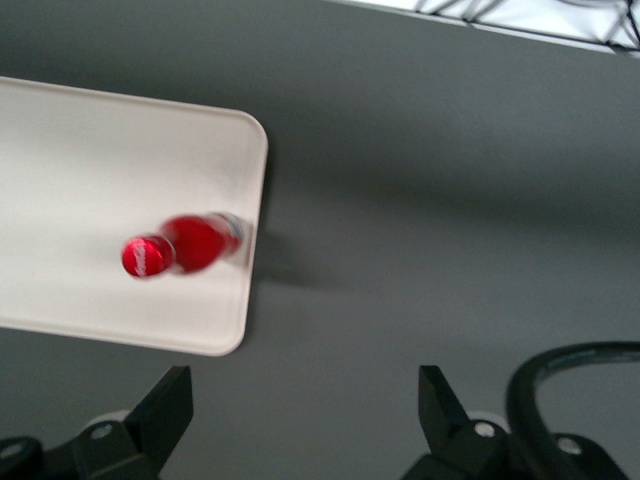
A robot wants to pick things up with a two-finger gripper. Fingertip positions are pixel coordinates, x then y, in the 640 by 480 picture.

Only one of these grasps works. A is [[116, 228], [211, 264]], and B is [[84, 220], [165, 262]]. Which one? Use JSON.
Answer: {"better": "A", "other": "finger_hits_object"}

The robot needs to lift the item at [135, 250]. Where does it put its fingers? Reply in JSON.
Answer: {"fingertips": [[165, 215], [186, 282]]}

